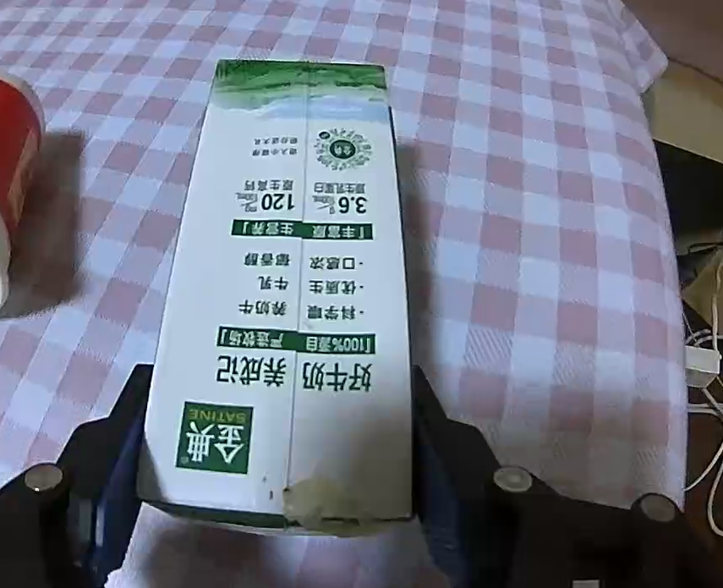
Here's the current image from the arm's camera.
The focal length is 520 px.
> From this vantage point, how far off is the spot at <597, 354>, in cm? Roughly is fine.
It's roughly 16 centimeters from the lens.
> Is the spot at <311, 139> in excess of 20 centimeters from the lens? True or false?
False
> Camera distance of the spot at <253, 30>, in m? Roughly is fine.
Somewhere near 0.23 meters.
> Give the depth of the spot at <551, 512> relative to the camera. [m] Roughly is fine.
About 0.07 meters from the camera.
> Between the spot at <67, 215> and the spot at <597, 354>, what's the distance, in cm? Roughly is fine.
roughly 19 centimeters
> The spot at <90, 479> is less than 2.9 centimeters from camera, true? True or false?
False
